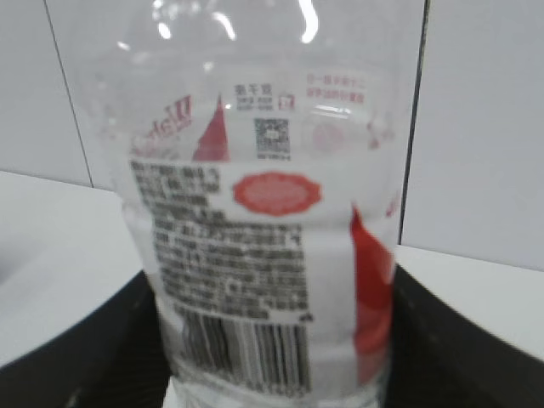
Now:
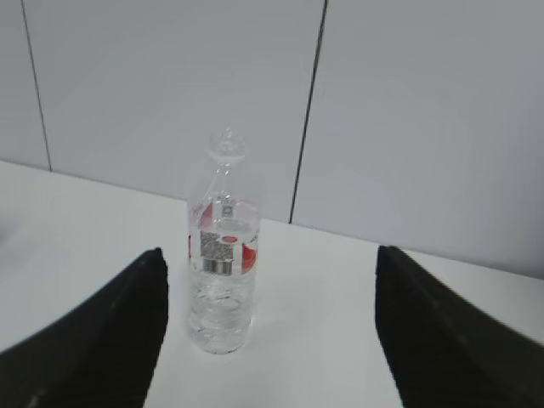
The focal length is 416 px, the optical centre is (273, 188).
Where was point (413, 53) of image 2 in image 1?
out of view
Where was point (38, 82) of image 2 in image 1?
[68, 71]
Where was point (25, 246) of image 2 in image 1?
[37, 280]
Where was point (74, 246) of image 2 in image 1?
[101, 279]
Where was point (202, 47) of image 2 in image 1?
out of view
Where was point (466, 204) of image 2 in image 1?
out of view
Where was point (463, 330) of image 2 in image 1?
on the gripper
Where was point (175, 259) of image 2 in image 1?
hidden
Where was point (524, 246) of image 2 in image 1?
out of view
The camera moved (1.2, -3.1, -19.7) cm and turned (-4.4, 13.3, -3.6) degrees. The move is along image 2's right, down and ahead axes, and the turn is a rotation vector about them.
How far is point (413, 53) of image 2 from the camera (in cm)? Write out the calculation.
Match in image 1: out of view, so can't triangulate
Depth: about 46.4 cm
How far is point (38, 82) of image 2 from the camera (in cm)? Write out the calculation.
Match in image 1: (68, 71)
Lens distortion: small
With the camera's turn undone = (68, 71) rotated by (4.4, -13.3, 3.6) degrees = (-68, -6)
Disparity in x = -68 - 38 = -106 px
Pixels from centre = -68 - 273 = -341 px
Depth = (focal length * move right - pixels from centre * move ahead) / disparity = (416 * 1.2 - (-341) * (-19.7)) / (-106) = (499.2 - 6717.7) / (-106) = -6218.5 / (-106) = 58.7 cm
